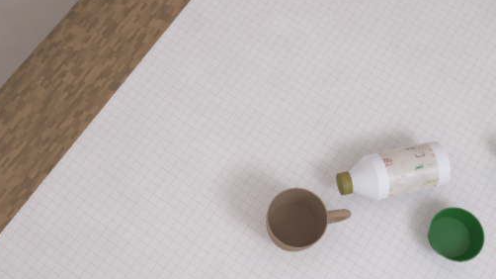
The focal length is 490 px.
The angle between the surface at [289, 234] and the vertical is 90°.
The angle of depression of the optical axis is 70°.
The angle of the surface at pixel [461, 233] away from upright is 90°.
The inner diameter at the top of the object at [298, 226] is 7.2 cm.
